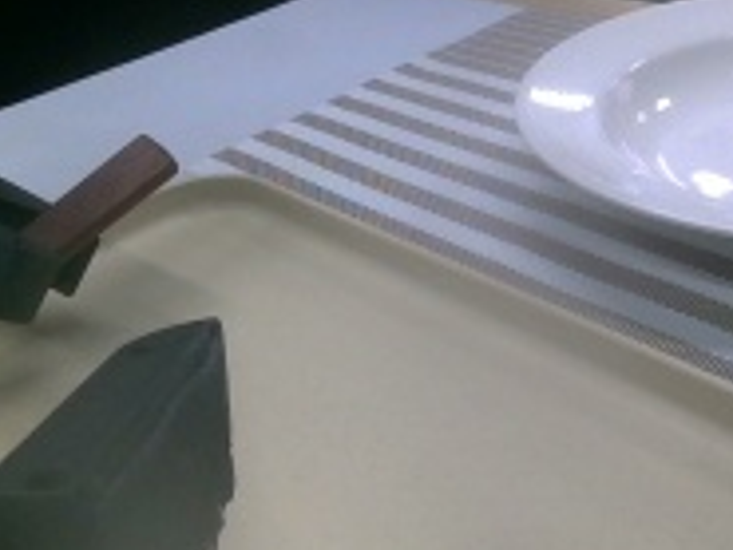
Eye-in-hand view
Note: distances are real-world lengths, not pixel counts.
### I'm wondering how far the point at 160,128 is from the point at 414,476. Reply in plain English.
Going straight from the point at 414,476 to the point at 160,128 covers 284 millimeters.

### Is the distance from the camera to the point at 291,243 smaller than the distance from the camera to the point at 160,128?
yep

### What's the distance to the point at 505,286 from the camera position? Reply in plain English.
The estimated depth of the point at 505,286 from the camera is 249 millimeters.

